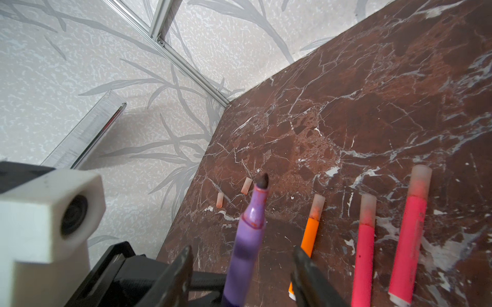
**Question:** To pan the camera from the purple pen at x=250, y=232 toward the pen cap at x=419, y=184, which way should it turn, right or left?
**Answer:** Right.

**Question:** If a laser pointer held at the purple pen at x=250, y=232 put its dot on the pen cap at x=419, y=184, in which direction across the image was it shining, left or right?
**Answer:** Right.

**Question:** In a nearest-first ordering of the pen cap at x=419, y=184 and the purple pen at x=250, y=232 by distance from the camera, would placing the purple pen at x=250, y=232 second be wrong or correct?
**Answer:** Wrong.

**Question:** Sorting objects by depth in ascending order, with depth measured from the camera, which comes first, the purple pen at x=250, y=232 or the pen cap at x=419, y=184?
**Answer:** The purple pen.

